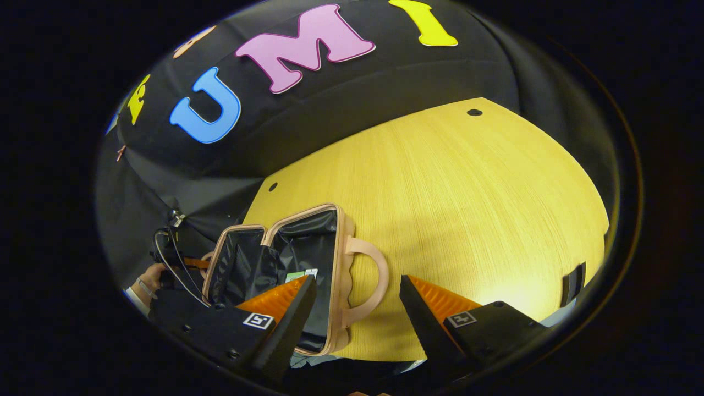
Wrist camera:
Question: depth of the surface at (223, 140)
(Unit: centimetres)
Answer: 49.7 centimetres

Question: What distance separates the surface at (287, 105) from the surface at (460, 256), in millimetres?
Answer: 637 millimetres

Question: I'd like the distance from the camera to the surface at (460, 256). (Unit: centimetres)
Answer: 22.9 centimetres

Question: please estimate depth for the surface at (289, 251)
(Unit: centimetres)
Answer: 39.1 centimetres

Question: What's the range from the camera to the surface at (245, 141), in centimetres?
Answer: 54.1 centimetres

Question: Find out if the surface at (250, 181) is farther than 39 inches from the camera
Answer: no

